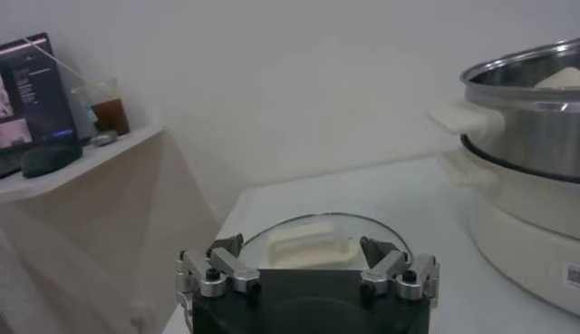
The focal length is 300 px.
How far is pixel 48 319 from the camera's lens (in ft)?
3.489

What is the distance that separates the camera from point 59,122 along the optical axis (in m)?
0.713

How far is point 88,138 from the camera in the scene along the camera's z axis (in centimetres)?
66.2

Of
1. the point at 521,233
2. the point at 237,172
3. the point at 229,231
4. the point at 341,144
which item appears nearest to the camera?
the point at 521,233

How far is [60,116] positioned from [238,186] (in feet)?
1.502

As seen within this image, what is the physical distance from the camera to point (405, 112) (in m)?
0.643

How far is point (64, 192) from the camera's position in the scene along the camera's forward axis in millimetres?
858

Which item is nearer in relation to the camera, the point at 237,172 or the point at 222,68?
the point at 222,68

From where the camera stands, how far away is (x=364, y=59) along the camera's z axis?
61.5 cm

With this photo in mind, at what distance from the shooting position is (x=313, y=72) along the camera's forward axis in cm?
63.9

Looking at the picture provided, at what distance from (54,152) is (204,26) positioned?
0.375 meters

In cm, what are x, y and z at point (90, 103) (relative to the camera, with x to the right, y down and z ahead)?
(-45.4, -14.5, 66.6)

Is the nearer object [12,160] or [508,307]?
[508,307]

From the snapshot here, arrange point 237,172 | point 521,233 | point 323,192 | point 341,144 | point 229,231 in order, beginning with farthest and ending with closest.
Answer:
1. point 237,172
2. point 341,144
3. point 323,192
4. point 229,231
5. point 521,233

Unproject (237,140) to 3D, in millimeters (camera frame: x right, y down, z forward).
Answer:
(-130, -68, 724)

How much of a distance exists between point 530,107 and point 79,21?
0.848 metres

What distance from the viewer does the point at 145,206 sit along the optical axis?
2.749 ft

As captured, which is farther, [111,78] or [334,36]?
[111,78]

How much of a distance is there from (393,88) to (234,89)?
0.350 m

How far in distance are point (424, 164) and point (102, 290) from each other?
107.7 centimetres

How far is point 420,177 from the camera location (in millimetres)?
592

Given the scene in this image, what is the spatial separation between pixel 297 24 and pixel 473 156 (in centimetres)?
44.5

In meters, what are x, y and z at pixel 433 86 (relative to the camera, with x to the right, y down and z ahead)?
(0.295, -0.169, 0.615)
